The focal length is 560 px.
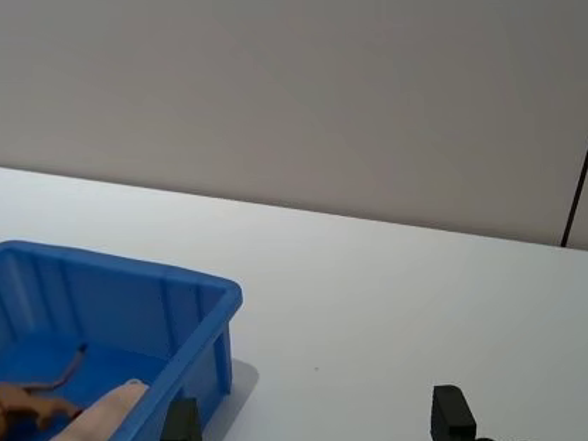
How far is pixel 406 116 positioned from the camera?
0.49 m

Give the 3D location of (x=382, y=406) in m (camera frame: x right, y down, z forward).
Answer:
(0.055, 0.115, 0.336)

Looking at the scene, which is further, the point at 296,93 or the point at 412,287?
the point at 296,93

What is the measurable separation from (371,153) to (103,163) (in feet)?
0.99

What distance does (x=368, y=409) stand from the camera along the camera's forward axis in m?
0.33

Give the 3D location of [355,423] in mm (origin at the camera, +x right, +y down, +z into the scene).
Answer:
(37, 122, 325)

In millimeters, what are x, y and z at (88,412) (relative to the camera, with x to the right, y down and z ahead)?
(-111, 103, 293)

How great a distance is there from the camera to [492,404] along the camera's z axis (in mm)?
336

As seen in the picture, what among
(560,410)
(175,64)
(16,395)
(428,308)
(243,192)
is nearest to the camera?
(16,395)

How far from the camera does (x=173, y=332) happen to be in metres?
0.35

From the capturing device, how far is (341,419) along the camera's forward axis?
32.8 cm

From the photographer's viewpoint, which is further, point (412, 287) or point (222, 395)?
point (412, 287)

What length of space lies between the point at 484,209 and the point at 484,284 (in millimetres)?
91

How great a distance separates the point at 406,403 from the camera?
33.8cm

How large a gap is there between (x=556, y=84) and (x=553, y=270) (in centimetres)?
15.0

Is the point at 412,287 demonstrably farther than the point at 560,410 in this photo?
Yes

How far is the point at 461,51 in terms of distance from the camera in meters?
0.46

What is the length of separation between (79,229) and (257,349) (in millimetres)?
246

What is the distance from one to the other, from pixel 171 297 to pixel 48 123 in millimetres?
382

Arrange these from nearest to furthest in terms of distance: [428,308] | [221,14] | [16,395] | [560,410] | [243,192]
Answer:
[16,395]
[560,410]
[428,308]
[221,14]
[243,192]

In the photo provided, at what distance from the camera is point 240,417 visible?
330mm

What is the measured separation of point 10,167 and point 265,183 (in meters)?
0.33

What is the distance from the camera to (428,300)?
0.43m
